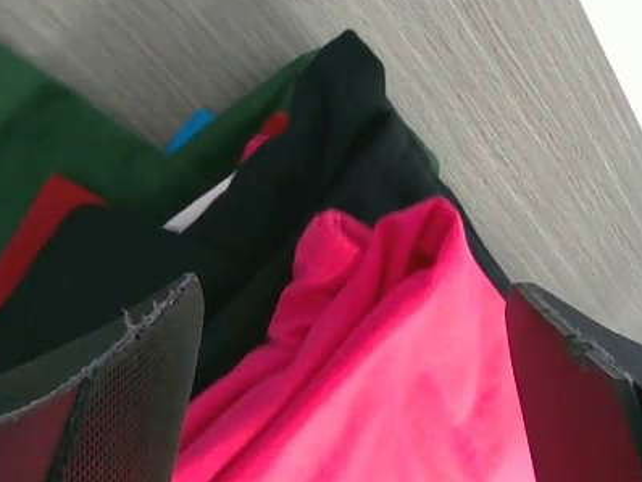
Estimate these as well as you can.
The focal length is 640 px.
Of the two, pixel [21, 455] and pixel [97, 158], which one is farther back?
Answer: Probably pixel [97, 158].
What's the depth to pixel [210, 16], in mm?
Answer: Roughly 267 mm from the viewpoint.
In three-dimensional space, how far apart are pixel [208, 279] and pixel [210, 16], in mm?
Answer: Approximately 131 mm.
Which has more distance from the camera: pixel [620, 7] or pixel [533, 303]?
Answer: Pixel [620, 7] is farther.
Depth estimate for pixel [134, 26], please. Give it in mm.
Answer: It's about 254 mm away.
